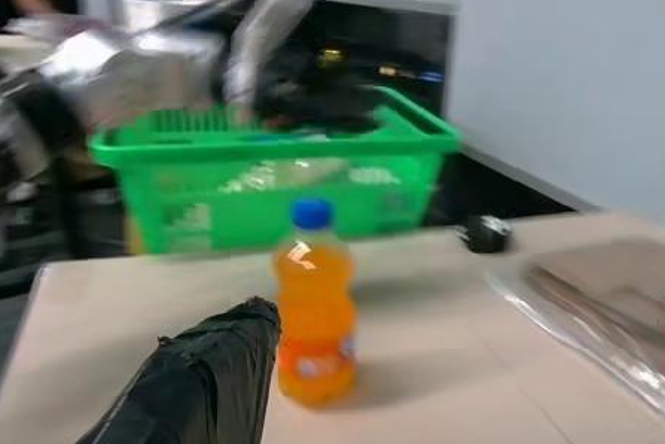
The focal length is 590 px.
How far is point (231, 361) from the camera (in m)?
0.079
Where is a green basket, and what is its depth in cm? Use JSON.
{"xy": [272, 166], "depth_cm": 62.3}
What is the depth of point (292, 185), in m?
0.647
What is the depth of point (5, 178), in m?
0.367
